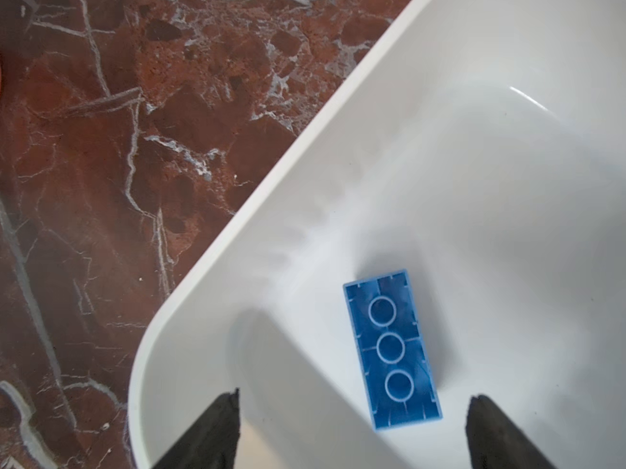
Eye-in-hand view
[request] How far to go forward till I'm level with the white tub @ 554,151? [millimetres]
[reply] 105mm
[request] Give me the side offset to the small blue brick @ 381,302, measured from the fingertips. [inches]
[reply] 0.6in to the right
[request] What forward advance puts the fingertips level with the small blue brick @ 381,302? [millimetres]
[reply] 60mm
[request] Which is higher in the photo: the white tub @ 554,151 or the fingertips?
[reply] the white tub @ 554,151
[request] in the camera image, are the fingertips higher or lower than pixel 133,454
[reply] higher
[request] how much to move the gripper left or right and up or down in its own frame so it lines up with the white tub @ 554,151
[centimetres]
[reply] 10.6cm to the right; 4.4cm up
